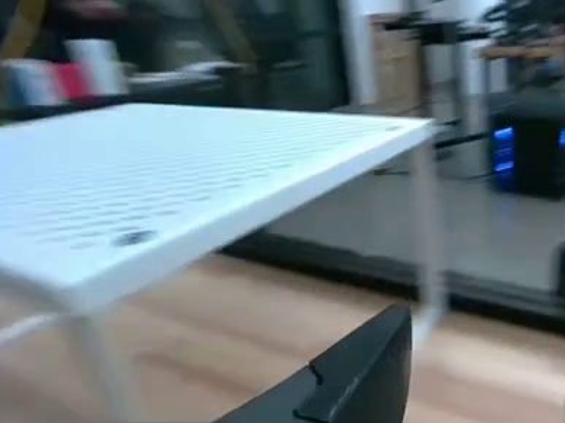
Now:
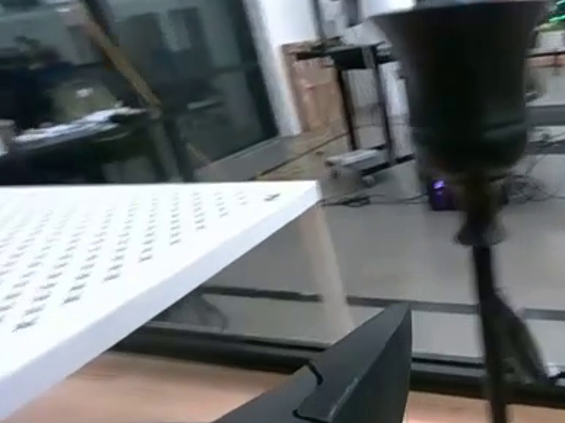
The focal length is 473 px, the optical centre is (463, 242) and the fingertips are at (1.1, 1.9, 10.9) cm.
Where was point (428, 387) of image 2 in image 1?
[497, 313]
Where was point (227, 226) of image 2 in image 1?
[350, 147]
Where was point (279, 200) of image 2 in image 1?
[398, 130]
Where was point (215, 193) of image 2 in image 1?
[340, 121]
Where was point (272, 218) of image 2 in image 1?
[391, 143]
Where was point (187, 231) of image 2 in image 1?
[313, 149]
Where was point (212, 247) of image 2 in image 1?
[336, 162]
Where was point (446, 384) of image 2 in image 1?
[513, 316]
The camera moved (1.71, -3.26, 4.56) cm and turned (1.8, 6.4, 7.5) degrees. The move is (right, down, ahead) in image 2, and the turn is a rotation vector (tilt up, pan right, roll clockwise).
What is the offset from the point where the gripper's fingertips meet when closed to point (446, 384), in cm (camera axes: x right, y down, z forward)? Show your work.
In image 1: (513, 316)
Lens distortion: small
Without the rotation = (513, 316) rotated by (-1.8, -6.4, -7.5) degrees = (470, 327)
Parallax in y = 327 - 384 = -57 px
Pixels from centre = 327 - 242 = 85 px
Depth = (focal length × move down - pixels from centre × move ahead) / parallax = (473 × (-3.26) - 85 × 4.56) / (-57) = (-1541.98 - 387.6) / (-57) = -1929.58 / (-57) = 33.9 cm
Right of the camera = (x - centre x) × depth / focal length = (446 - 463) × 33.9 / 473 = -1.2 cm
Down from the camera = (y - centre y) × depth / focal length = (384 - 242) × 33.9 / 473 = 10.2 cm
Offset = (right, down, depth) - fingertips = (-1.2, 10.2, 33.9) - (1.1, 1.9, 10.9) = (-2.3, 8.3, 23.0) cm
Would closing now pinch that exact spot? no
